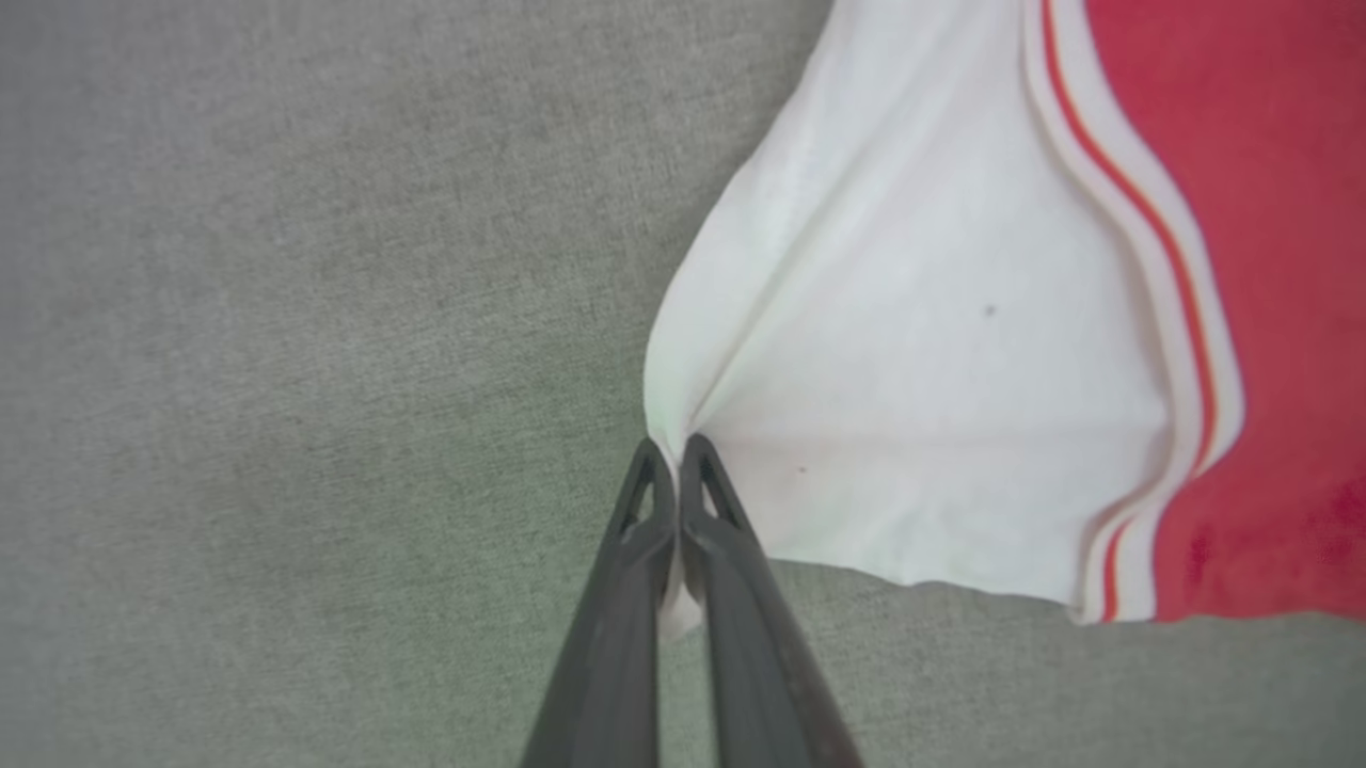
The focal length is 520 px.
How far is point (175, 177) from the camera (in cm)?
12.9
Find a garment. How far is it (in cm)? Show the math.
Location: (941, 353)
Edge pixels: (659, 314), (1223, 307)
Size in pixels = √((1223 − 659)² + (314 − 307)²) = 564 px
True size ≈ 12.5 cm
Distance = focal length × true size / size in pixels = 520 × 12.5 / 564 = 11.5 cm
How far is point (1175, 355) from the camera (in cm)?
11.3
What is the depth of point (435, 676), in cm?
12.7
